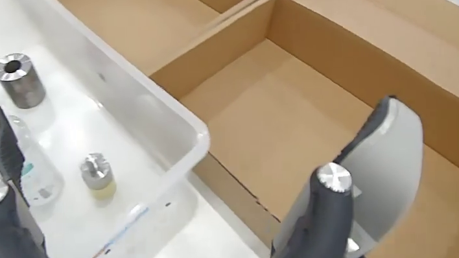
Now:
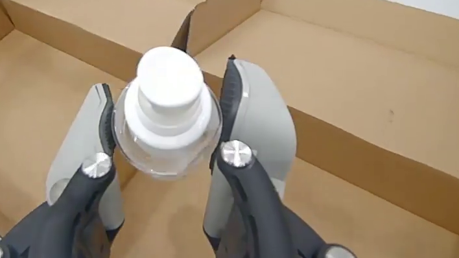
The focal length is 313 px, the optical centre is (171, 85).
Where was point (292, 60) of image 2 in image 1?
[368, 21]
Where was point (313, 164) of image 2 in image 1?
[368, 106]
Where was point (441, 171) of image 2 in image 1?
out of view
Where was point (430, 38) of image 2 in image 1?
out of view
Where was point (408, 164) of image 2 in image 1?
out of view
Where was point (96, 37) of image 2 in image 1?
out of view
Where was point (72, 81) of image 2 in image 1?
out of view
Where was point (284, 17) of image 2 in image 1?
out of view
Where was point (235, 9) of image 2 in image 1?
out of view
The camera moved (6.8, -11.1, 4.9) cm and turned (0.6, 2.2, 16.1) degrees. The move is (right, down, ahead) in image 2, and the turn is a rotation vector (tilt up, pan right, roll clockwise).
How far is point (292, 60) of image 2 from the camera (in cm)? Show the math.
Same point in image 1: (368, 21)
Lens distortion: too large to triangulate
Depth ≈ 33.5 cm
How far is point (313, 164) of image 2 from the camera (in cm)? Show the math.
Same point in image 1: (368, 106)
Lens distortion: too large to triangulate
Depth ≈ 30.1 cm
